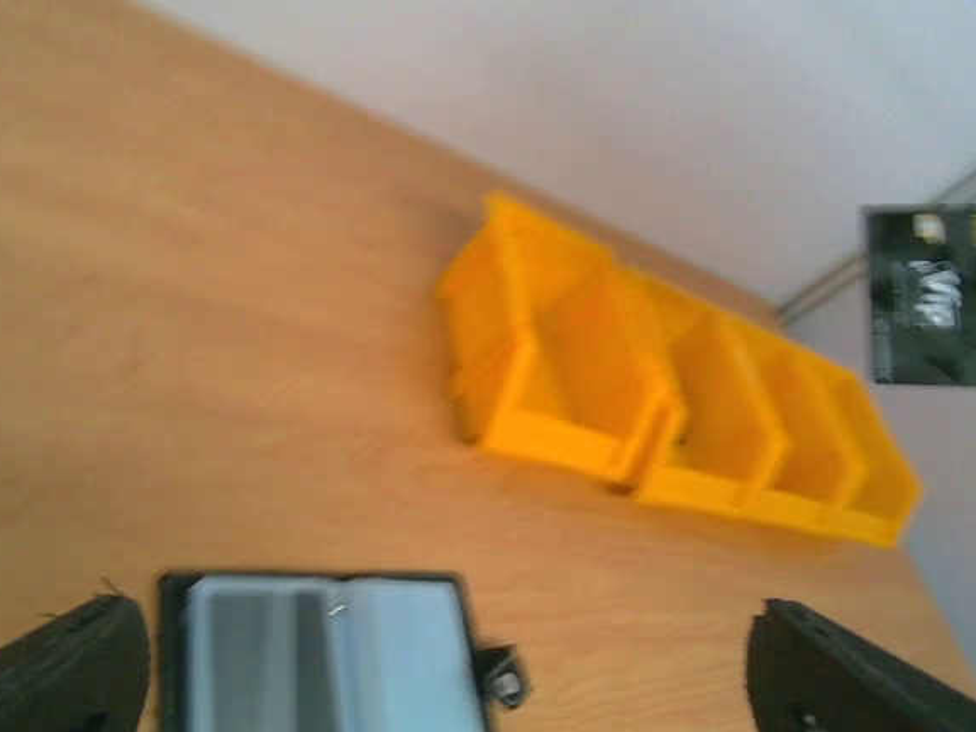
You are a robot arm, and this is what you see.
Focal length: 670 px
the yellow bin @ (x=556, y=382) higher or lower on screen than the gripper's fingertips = higher
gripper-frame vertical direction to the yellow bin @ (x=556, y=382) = down
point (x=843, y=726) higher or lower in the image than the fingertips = lower
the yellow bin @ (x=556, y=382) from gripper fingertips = 43.2cm
